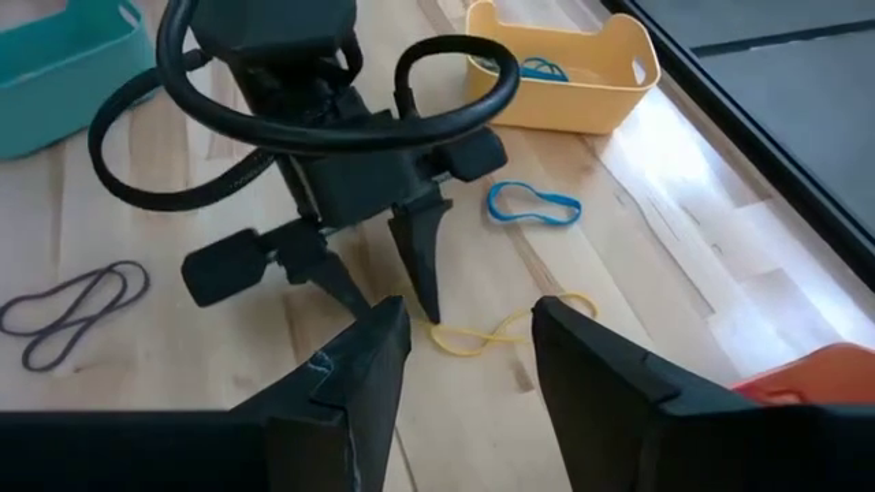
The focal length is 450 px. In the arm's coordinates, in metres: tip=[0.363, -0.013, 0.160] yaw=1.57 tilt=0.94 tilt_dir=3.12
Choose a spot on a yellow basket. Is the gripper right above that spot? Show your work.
Yellow basket: pixel (606, 59)
Going straight down, the gripper lands at: (443, 440)
Offset right in the picture ≈ 0.151 m
Offset up in the picture ≈ 0.322 m
Picture right, in the arm's axes = (cos(yaw), sin(yaw)) = (cos(1.57), sin(1.57)) = (0.001, 1.000)
Picture up, in the arm's axes = (-sin(yaw), cos(yaw)) = (-1.000, 0.001)
Move = offset right × picture right + offset up × picture up = 0.151 × (0.001, 1.000) + 0.322 × (-1.000, 0.001) = (-0.322, 0.151) m
New position = tip + move = (0.363, -0.013) + (-0.322, 0.151) = (0.041, 0.138) m
Length of the move = √((-0.322)² + 0.151²) = 0.356 m
Lined up (within 0.02 m)? 0.356 ≥ 0.02, so no
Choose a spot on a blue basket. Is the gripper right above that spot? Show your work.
Blue basket: pixel (59, 93)
Going straight down, the gripper lands at: (443, 440)
Offset right in the picture ≈ -0.276 m
Offset up in the picture ≈ 0.216 m
Picture right, in the arm's axes = (cos(yaw), sin(yaw)) = (cos(1.57), sin(1.57)) = (0.001, 1.000)
Picture up, in the arm's axes = (-sin(yaw), cos(yaw)) = (-1.000, 0.001)
Move = offset right × picture right + offset up × picture up = -0.276 × (0.001, 1.000) + 0.216 × (-1.000, 0.001) = (-0.216, -0.276) m
New position = tip + move = (0.363, -0.013) + (-0.216, -0.276) = (0.147, -0.289) m
Length of the move = √((-0.216)² + (-0.276)²) = 0.350 m
Lined up (within 0.02 m)? 0.350 ≥ 0.02, so no
